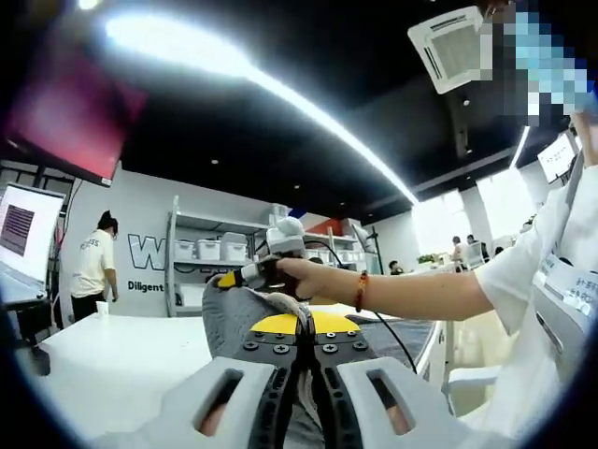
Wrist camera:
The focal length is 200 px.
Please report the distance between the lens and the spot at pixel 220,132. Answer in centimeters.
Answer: About 217.6 centimeters from the camera.
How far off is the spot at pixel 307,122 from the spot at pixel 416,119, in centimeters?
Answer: Roughly 167.3 centimeters in a straight line.
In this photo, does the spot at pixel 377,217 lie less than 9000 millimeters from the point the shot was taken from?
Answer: yes
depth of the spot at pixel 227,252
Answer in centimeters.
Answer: Roughly 238.9 centimeters.
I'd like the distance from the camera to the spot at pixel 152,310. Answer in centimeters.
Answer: The depth is 186.4 centimeters.
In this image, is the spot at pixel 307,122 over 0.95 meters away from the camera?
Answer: yes
